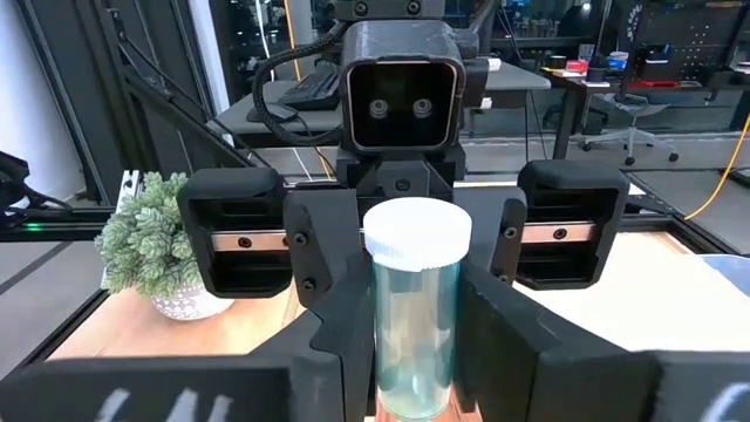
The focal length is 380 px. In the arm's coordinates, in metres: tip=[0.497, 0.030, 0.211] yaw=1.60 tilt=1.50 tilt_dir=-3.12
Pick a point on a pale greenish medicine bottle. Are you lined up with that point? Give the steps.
Pale greenish medicine bottle: pixel (417, 227)
Where the gripper would land if lowered vertically: (421, 275)
Gap right in the image ≈ -0.002 m
Gap up in the image ≈ -0.006 m, ignoring height (the point only appears above the landing spot because of the viewpoint)
Image right, in the arm's axes = (cos(yaw), sin(yaw)) = (cos(1.60), sin(1.60)) = (-0.029, 1.000)
Image up, in the arm's axes = (-sin(yaw), cos(yaw)) = (-1.000, -0.029)
Move = gap right × image right + gap up × image up = -0.002 × (-0.029, 1.000) + (-0.006) × (-1.000, -0.029) = (0.006, -0.002) m
Target = tip + move = (0.497, 0.030) + (0.006, -0.002) = (0.503, 0.028) m
Length of the move = √(0.006² + (-0.002)²) = 0.006 m
Lined up (within 0.02 m)? 0.006 < 0.02, so yes
